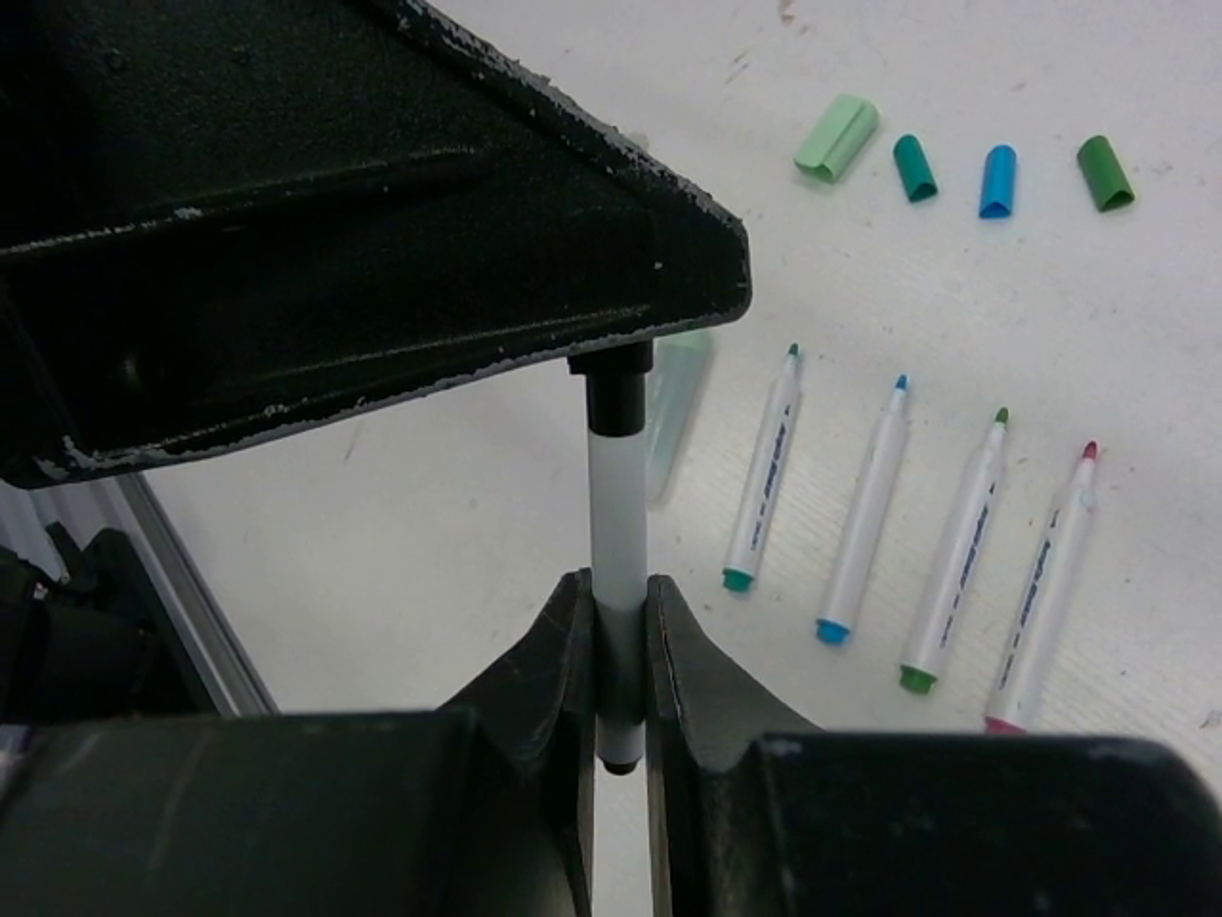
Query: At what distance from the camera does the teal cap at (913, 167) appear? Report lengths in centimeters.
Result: Its depth is about 33.5 cm.
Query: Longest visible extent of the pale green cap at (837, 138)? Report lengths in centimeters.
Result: 4.2 cm end to end.
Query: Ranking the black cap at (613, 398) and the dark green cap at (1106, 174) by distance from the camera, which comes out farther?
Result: That would be the dark green cap.
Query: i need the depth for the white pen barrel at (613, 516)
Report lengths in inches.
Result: Close to 4.6 in.
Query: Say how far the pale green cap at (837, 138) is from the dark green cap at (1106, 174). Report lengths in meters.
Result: About 0.114 m, straight-line.
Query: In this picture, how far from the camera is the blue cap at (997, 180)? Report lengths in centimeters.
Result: 31.6 cm.
